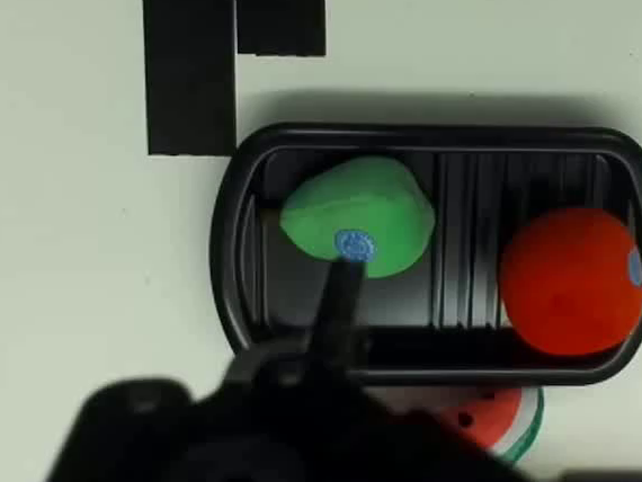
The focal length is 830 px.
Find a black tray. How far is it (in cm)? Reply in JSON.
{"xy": [499, 173], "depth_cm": 48.4}
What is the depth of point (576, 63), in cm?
48.0
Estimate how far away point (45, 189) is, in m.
0.479
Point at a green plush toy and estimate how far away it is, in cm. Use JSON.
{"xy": [359, 219], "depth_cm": 42.8}
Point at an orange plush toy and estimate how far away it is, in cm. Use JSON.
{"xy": [570, 275], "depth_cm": 42.4}
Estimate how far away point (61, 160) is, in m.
0.476
